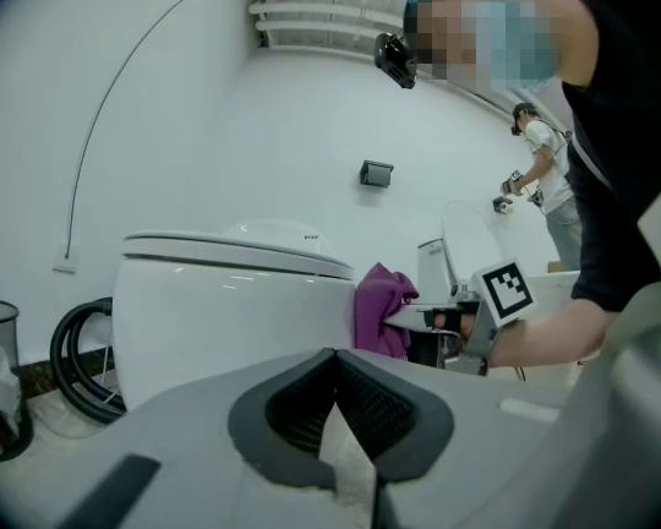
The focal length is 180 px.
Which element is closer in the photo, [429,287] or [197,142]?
[429,287]

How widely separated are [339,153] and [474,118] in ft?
5.486

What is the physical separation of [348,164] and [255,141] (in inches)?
24.26

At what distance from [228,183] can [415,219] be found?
3.755 ft

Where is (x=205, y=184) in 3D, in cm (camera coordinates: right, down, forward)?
(-75.5, -47.5, 93.0)

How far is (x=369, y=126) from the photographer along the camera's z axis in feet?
3.564

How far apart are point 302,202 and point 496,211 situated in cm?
151.1

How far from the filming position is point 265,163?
98.5 cm

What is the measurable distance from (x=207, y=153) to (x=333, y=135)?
83.0 cm

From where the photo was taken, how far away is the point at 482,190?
1.145 meters

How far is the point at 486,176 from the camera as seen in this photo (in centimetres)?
116.7

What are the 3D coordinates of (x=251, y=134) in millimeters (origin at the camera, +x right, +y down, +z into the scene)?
(-522, -847, 996)

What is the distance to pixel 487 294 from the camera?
156 mm

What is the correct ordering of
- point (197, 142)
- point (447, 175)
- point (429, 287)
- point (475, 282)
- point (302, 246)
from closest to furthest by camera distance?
point (475, 282), point (302, 246), point (429, 287), point (197, 142), point (447, 175)

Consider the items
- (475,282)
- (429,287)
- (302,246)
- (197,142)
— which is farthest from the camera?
(197,142)

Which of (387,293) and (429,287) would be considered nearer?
(387,293)

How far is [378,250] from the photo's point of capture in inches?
39.30

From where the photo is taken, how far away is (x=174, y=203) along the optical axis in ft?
2.703

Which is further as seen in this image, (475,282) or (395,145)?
(395,145)

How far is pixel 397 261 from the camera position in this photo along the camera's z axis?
1.000m

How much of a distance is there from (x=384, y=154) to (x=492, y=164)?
113.7 centimetres

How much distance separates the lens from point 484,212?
1.123m

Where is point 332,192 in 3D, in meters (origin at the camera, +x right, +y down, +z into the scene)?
(0.009, -0.411, 1.008)
